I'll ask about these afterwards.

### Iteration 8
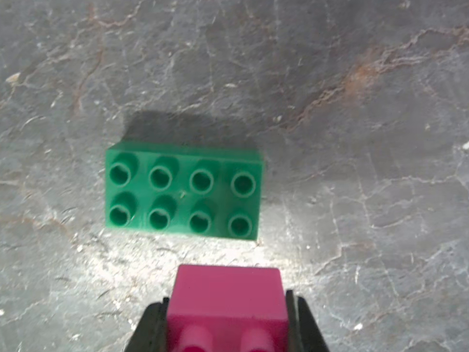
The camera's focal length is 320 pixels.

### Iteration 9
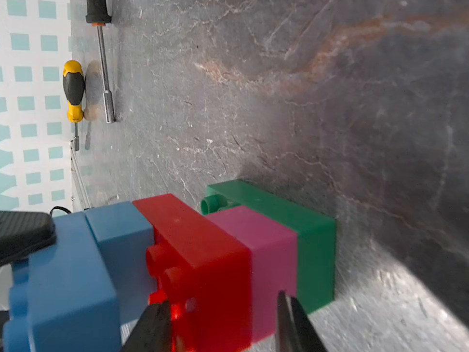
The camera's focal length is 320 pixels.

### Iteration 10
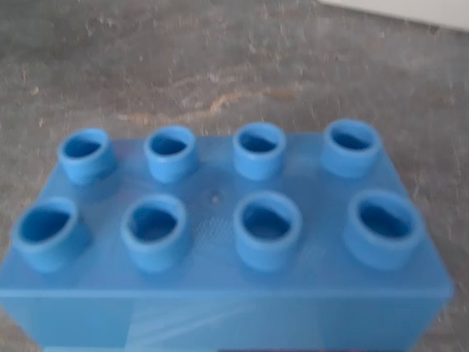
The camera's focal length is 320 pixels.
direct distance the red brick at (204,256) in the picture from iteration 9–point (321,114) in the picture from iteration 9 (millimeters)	63
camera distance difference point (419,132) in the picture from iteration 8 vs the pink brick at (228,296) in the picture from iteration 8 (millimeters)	52
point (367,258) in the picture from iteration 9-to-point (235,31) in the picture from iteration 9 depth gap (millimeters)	40
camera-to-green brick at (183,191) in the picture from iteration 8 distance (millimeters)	130
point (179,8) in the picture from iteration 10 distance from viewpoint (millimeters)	342
